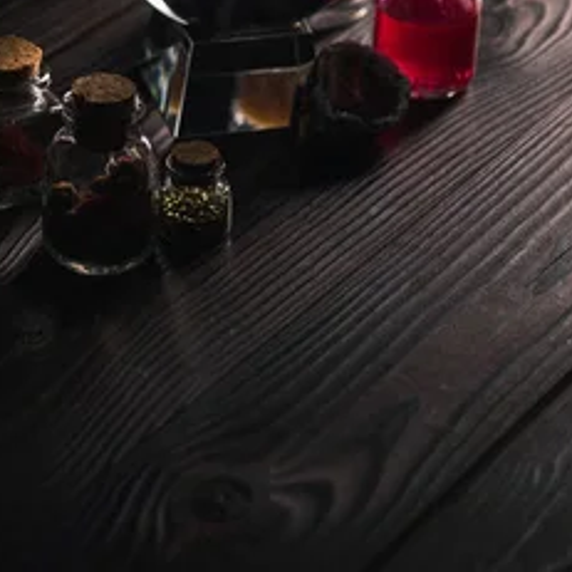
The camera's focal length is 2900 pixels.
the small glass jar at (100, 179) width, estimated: 3.6 cm
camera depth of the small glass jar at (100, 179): 100.9 cm
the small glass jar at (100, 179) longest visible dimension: 7.0 cm
